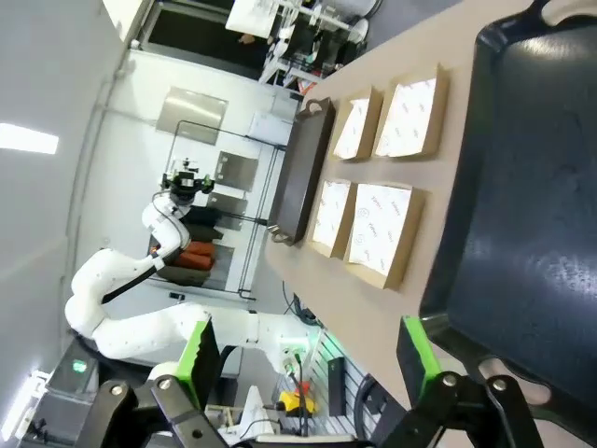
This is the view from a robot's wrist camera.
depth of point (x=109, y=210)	3.65 m
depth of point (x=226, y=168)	4.07 m
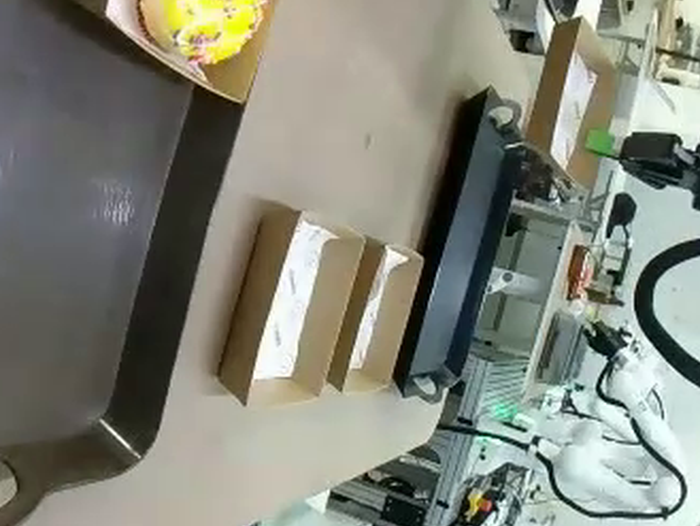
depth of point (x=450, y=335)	1.08 m
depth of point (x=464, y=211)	0.98 m
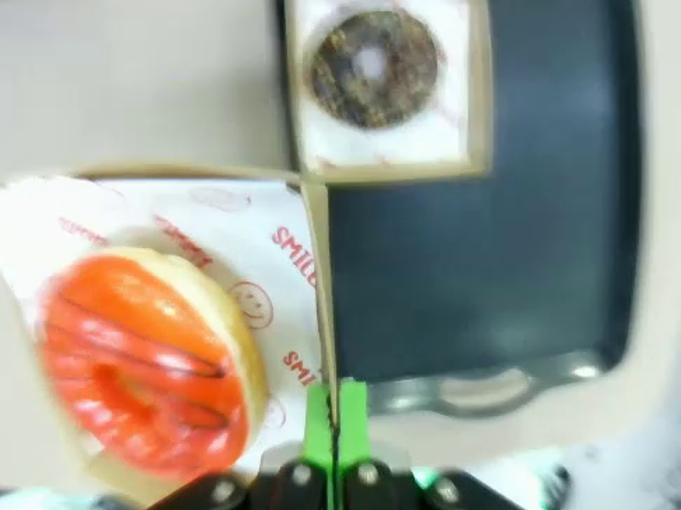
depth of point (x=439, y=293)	0.42 m
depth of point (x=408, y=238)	0.40 m
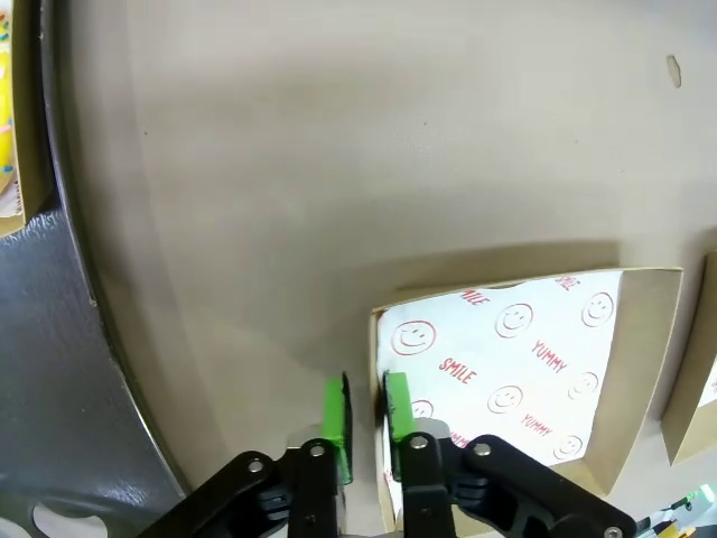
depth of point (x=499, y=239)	0.15 m
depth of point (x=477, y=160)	0.14 m
